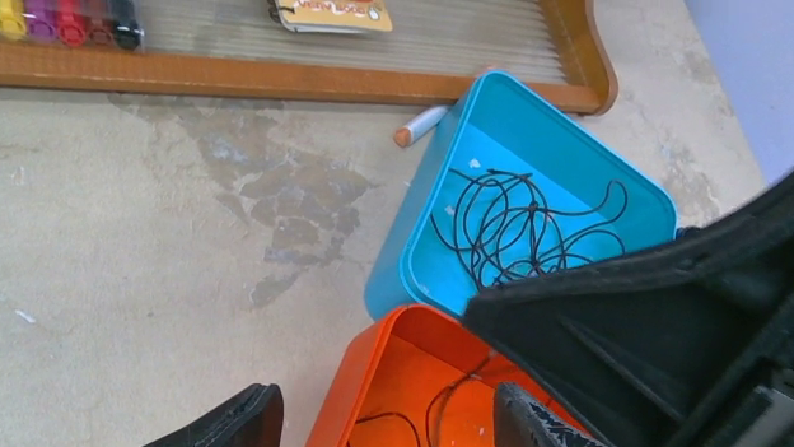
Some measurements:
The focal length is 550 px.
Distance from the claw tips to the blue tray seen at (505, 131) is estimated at 0.317 m.
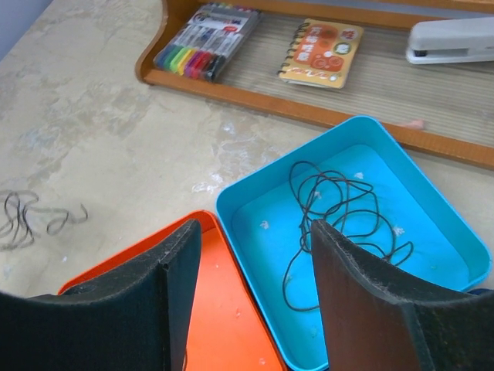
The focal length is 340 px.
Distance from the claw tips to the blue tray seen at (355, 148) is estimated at 0.267 m.
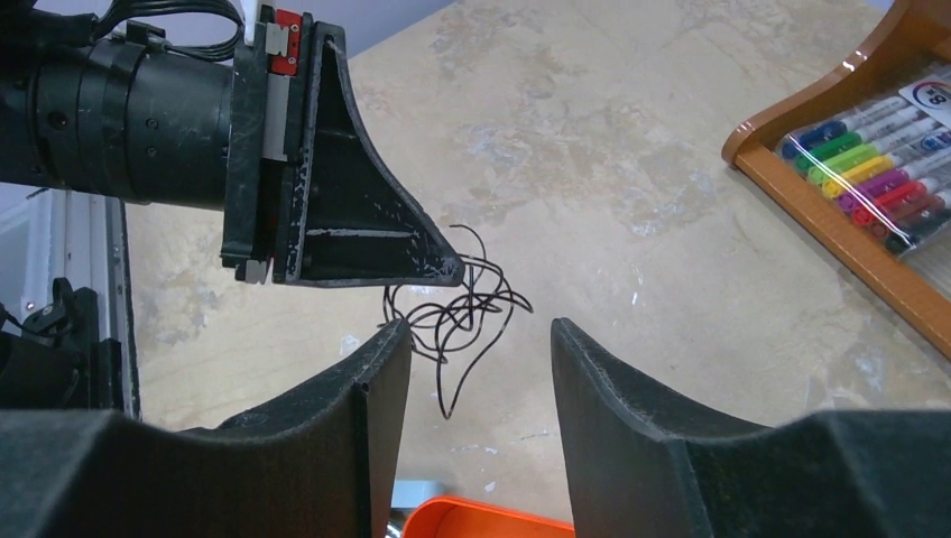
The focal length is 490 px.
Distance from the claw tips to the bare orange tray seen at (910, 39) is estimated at 0.372 m.
